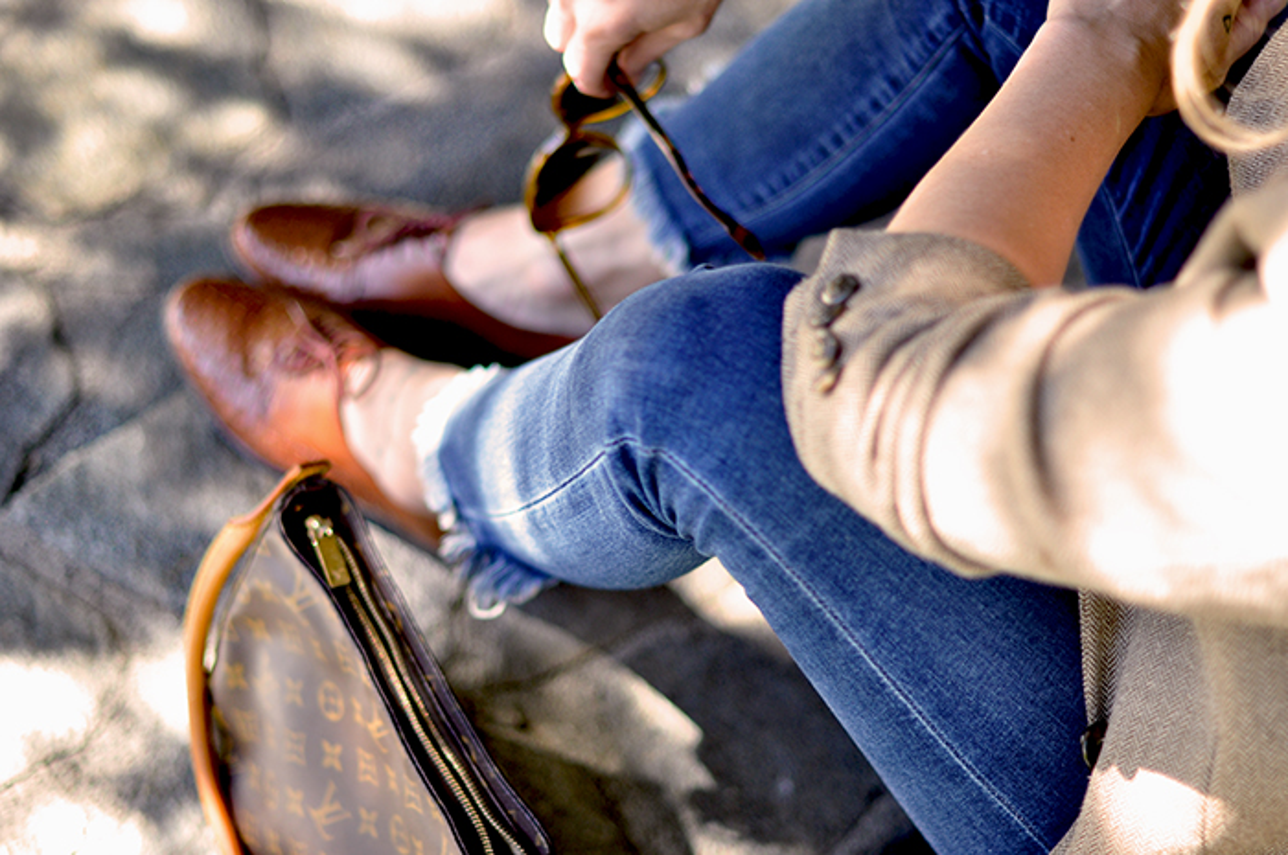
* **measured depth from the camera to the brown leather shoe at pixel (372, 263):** 628mm
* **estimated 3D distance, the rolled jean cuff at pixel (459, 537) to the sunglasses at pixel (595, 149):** 225mm
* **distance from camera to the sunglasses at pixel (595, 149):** 536mm
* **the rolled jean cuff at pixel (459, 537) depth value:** 519mm
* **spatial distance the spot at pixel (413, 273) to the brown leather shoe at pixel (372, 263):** 29mm
